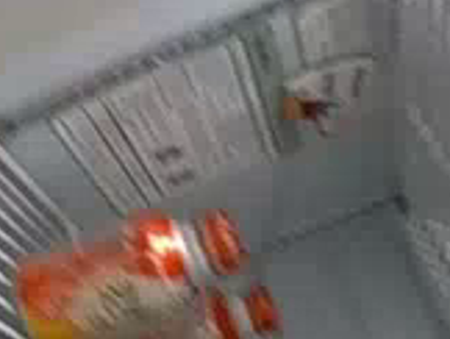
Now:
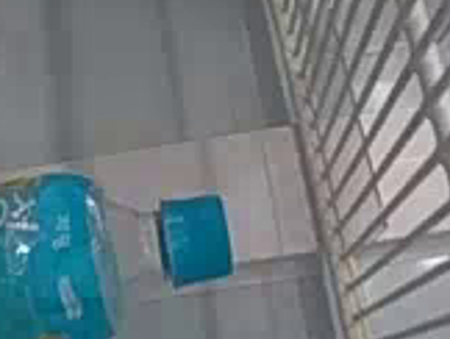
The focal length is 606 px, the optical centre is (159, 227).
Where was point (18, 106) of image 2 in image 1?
out of view
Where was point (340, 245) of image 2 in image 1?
out of view
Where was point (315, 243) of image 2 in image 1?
out of view
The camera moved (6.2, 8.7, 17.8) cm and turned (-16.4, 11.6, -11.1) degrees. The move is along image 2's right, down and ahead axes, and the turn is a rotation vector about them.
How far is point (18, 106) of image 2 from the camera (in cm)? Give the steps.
In image 1: out of view, so can't triangulate
Estimated depth ≈ 41.2 cm
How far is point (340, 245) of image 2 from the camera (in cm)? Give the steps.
In image 1: out of view, so can't triangulate
Estimated depth ≈ 35.0 cm
